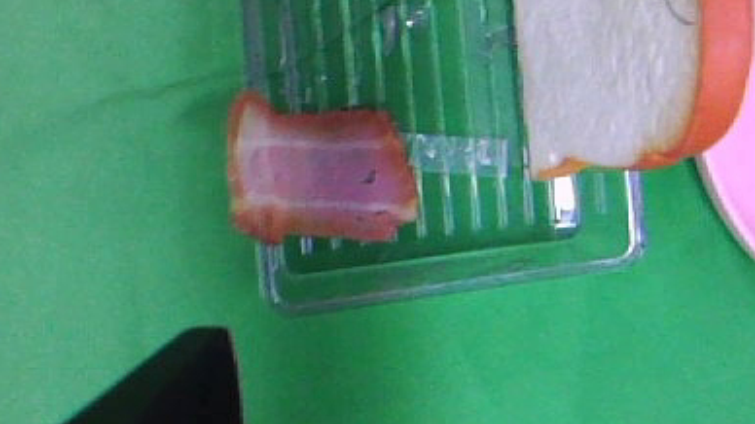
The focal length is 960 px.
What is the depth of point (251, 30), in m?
0.353
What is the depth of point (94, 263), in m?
0.340
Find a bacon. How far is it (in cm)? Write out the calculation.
Position in the image: (306, 172)
Opposite edges: (323, 113), (323, 236)
Span in pixels = 236 − 113 = 123 px
Physical span ≈ 4.6 cm
Depth = focal length × physical span ÷ span in pixels = 960 × 4.6 ÷ 123 = 35.9 cm
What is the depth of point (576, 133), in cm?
33.7
